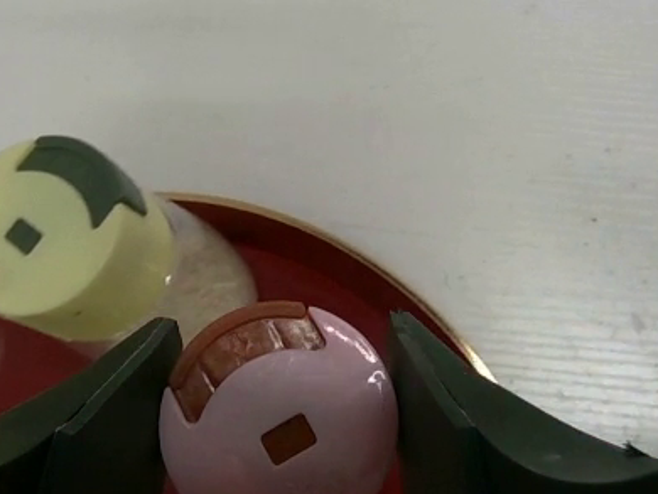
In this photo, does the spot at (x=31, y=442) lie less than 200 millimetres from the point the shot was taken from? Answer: yes
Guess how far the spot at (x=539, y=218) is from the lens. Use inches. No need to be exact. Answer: 10
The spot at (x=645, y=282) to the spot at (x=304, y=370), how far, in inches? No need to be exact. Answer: 7
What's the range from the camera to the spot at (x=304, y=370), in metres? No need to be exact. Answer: 0.12
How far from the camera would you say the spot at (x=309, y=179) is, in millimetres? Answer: 272
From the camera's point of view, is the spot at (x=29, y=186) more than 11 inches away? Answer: no
